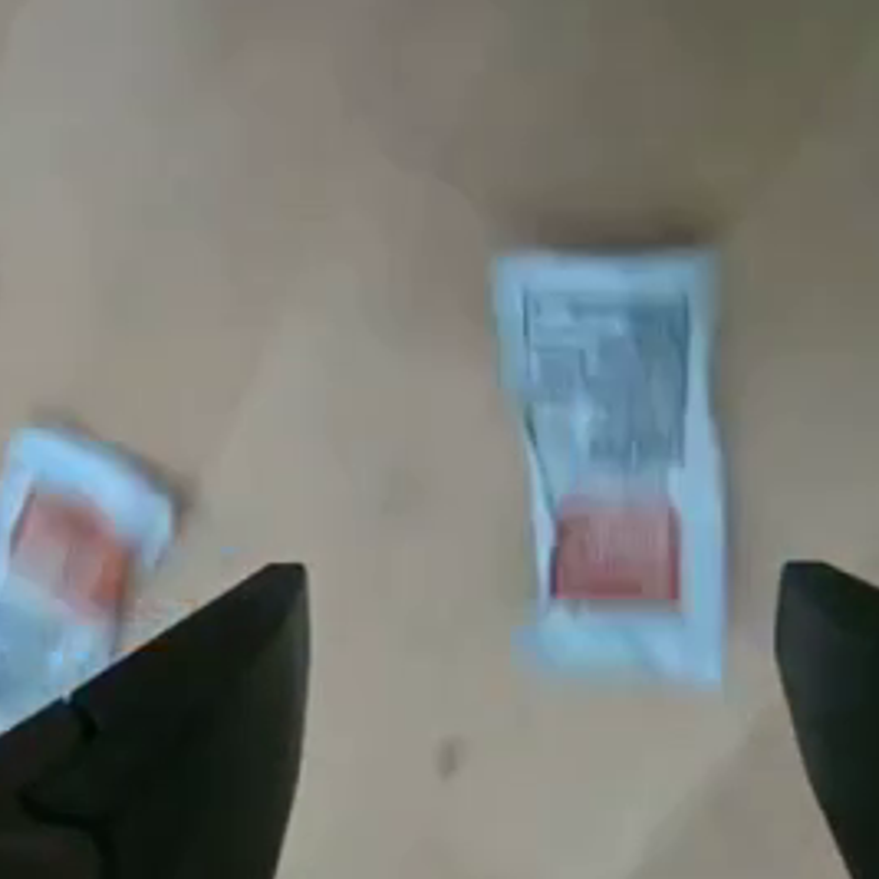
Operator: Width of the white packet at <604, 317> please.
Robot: 1 inch
